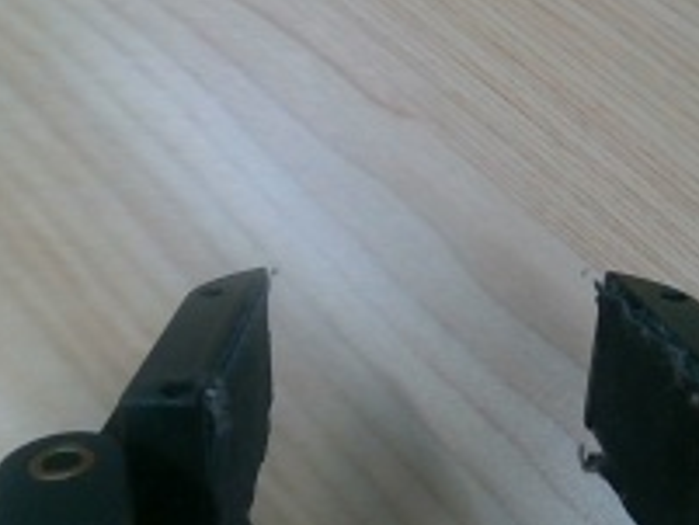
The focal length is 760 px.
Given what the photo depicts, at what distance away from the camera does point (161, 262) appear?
0.14 meters

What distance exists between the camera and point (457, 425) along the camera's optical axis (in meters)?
0.14

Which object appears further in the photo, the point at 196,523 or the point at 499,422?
the point at 499,422

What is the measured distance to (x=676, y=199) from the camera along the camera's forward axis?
16.1 cm

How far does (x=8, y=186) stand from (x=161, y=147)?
3.0cm

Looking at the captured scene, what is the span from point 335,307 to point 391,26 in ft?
0.23

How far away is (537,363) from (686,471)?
0.07m

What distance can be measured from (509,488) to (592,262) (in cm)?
5.0

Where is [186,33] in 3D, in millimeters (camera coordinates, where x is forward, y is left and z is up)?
(168, 36, 50)

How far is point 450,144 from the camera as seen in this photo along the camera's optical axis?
0.16 m

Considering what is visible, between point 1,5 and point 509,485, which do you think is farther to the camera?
point 1,5

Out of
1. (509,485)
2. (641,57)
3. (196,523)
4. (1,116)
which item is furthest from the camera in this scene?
(641,57)

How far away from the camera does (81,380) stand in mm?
134

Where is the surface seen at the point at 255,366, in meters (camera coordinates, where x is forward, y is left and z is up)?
(0.092, 0.011, -0.013)

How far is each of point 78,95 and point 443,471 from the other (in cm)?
10.5

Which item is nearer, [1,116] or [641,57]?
[1,116]

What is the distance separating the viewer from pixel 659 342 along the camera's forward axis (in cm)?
8.2

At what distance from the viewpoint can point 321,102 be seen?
16.3 cm

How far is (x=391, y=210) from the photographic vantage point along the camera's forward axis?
15.4 cm

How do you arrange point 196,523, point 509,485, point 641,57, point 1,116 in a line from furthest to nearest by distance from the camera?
point 641,57, point 1,116, point 509,485, point 196,523

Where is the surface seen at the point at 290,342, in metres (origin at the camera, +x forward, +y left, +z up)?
(0.140, 0.011, -0.015)

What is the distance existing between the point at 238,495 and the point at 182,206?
0.265 ft

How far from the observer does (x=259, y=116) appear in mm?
160
